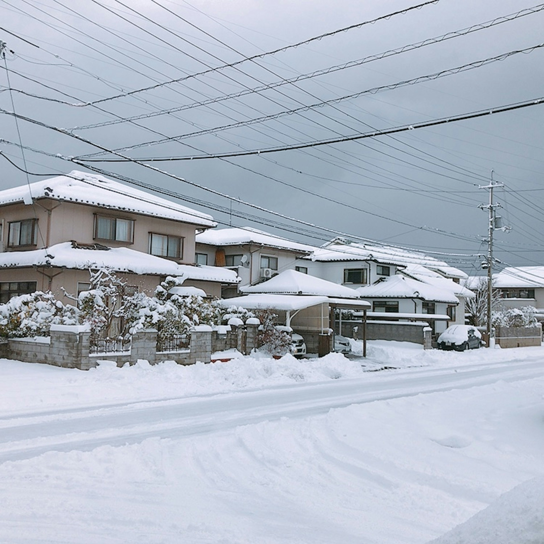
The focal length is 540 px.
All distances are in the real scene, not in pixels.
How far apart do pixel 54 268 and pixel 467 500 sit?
58.7ft

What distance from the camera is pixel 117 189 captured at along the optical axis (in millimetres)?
25219

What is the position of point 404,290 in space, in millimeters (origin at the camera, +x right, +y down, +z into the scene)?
(8912, 1269, 36188)

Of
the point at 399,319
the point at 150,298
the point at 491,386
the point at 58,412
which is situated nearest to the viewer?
the point at 58,412

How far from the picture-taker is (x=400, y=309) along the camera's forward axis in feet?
120

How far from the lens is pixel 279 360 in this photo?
19188 millimetres

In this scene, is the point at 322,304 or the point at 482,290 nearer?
the point at 322,304

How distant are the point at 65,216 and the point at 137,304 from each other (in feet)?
20.6

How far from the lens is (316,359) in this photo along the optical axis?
21.5 m

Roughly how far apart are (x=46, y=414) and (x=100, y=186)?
14.1m

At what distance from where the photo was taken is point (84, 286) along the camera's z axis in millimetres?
21734

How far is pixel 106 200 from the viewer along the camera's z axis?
23.8m

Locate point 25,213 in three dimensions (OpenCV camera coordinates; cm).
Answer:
(-1048, -248, 2295)

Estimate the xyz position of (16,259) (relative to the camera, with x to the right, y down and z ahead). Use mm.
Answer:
(-10073, -506, 21297)

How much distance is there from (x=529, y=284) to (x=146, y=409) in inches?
2354

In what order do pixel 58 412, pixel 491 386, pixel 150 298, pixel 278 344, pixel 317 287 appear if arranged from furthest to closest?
pixel 317 287, pixel 278 344, pixel 150 298, pixel 491 386, pixel 58 412

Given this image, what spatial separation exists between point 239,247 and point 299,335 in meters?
9.15

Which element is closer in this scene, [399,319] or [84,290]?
[84,290]

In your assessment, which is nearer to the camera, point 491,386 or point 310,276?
point 491,386

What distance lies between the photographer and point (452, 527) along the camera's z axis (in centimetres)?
548

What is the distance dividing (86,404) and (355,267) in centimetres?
2974

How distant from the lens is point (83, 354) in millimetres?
15727

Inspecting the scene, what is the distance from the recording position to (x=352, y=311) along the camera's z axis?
1407 inches
